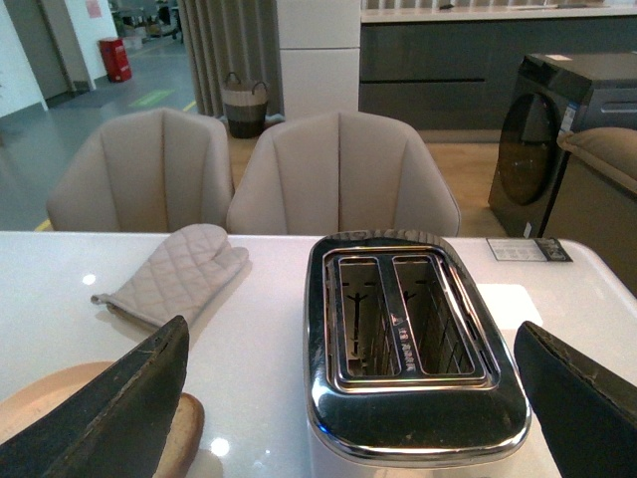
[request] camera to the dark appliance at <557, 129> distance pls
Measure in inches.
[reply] About 64.9 in from the camera.
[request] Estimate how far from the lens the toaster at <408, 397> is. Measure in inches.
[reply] Close to 10.2 in.
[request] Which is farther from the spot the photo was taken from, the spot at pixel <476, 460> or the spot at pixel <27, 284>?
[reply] The spot at pixel <27, 284> is more distant.
